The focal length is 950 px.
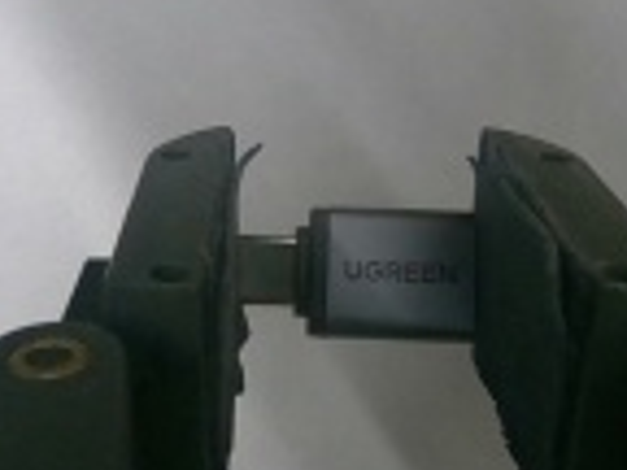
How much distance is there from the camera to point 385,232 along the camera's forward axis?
9.1cm

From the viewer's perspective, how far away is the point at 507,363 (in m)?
0.09

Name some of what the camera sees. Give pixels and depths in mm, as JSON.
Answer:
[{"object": "small grey adapter", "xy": [394, 271], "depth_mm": 91}]

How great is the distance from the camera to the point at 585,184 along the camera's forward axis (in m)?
0.09

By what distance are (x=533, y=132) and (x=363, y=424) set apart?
5.4 centimetres

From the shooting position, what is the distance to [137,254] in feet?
0.26

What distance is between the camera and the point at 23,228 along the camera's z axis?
0.15 m

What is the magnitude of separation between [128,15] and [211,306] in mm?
96

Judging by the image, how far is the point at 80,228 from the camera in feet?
0.51

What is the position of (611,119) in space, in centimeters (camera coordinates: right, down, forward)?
(4.8, -1.9, 15.4)

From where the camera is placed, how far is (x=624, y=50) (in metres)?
0.16

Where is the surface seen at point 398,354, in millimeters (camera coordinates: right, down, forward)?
(13, 18, 149)

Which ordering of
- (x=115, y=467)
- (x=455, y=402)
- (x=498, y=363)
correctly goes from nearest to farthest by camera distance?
(x=115, y=467) < (x=498, y=363) < (x=455, y=402)

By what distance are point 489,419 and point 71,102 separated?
85mm

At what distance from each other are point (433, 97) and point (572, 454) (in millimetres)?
88

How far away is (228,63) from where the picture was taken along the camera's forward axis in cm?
15.8

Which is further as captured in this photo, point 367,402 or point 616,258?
point 367,402

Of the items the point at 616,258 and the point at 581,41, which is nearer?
the point at 616,258
